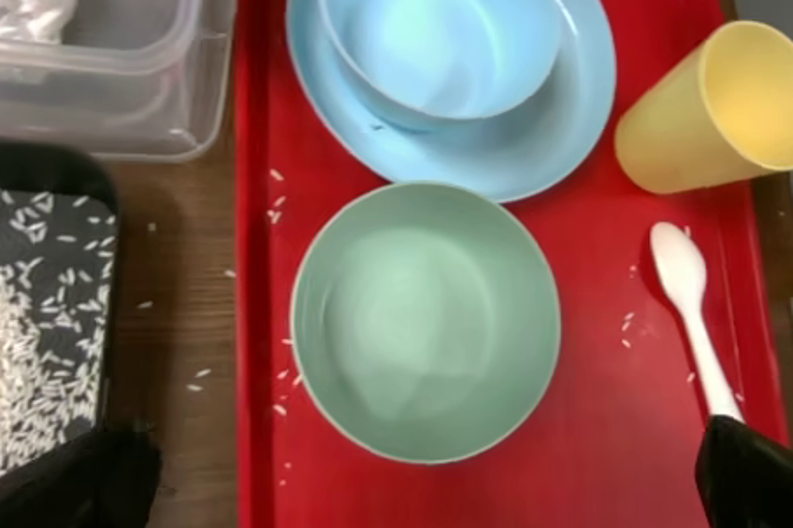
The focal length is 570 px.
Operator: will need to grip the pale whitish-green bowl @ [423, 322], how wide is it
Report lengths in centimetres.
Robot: Something like 11.8 cm.
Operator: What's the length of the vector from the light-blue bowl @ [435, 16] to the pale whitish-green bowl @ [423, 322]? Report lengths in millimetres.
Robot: It comes to 170 mm.
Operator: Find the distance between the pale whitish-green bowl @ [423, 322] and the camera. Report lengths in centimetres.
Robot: I'd say 28.4 cm.
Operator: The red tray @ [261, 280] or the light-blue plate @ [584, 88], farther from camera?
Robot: It's the light-blue plate.
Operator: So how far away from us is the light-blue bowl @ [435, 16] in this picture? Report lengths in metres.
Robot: I'd say 0.317 m.
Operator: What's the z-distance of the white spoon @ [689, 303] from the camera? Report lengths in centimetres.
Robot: The white spoon @ [689, 303] sits about 32.7 cm away.
